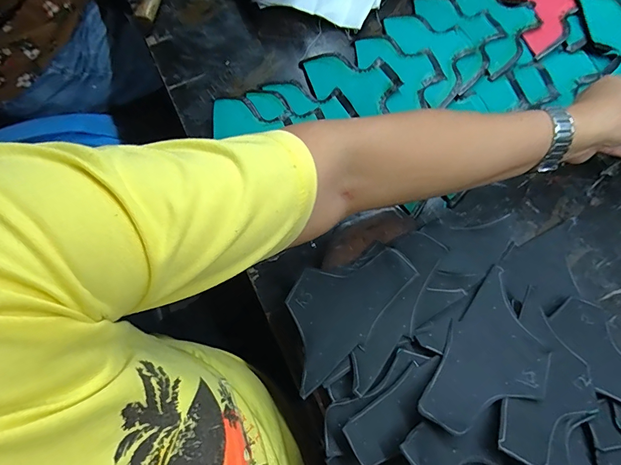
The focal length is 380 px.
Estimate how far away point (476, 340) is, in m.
0.310
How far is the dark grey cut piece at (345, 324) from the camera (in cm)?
34.3
